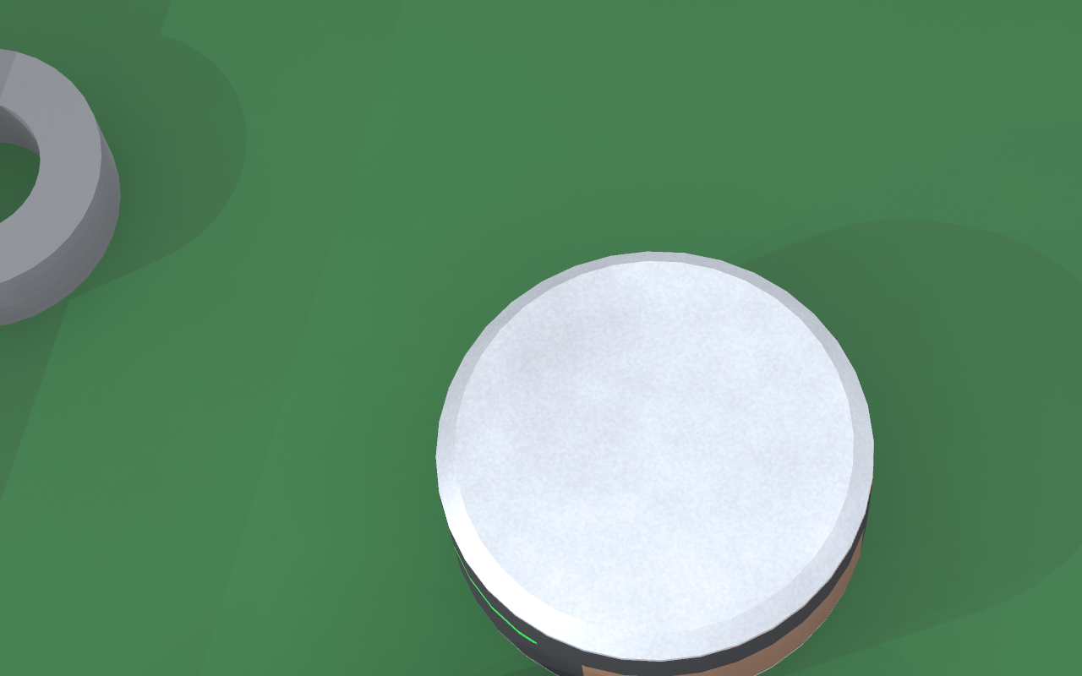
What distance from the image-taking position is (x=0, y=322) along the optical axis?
56.3 centimetres

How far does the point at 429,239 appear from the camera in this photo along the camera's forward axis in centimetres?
56.6

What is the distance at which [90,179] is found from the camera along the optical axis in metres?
0.56

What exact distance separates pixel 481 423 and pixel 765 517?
0.06 m

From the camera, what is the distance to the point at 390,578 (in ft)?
1.76

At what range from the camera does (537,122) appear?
1.890 ft

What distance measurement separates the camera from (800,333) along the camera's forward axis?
514 mm

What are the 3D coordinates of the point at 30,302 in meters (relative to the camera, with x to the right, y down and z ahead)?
(-0.109, -0.008, 0.560)

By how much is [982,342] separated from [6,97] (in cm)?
21.4

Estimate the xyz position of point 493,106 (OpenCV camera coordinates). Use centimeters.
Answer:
(-1.1, -5.1, 57.8)

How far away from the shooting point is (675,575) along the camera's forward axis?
0.50 meters

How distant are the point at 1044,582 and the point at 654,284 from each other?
0.10m

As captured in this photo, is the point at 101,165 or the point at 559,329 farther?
the point at 101,165

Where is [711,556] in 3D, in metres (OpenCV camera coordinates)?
(0.032, 0.041, 0.497)

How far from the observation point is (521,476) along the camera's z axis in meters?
0.51

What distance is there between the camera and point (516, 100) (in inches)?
22.78

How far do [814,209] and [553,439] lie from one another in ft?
0.30

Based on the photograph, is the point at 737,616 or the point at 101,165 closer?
the point at 737,616

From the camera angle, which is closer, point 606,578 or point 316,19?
point 606,578

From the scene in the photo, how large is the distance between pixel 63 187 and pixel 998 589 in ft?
0.69

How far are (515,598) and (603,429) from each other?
3.7 cm
